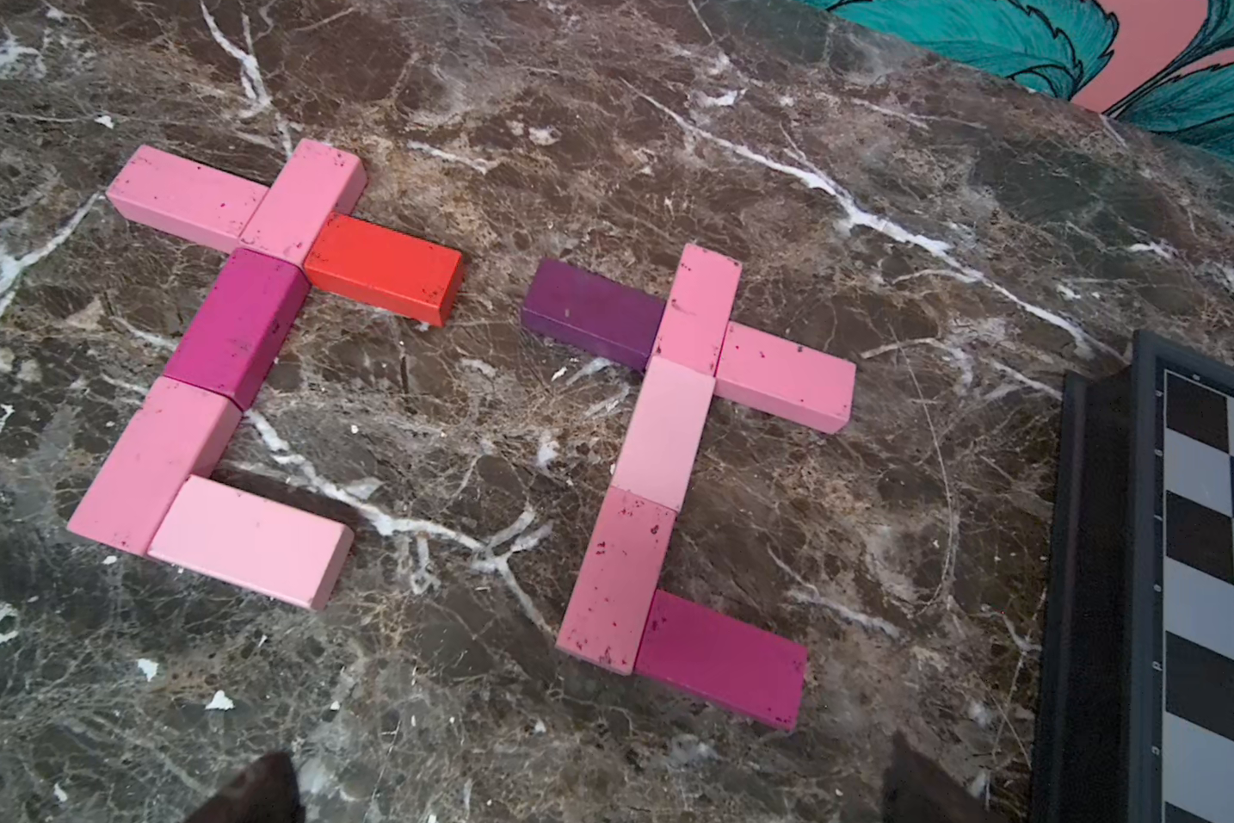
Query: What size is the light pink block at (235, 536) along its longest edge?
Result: 0.064 m
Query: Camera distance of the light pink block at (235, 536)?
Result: 0.206 m
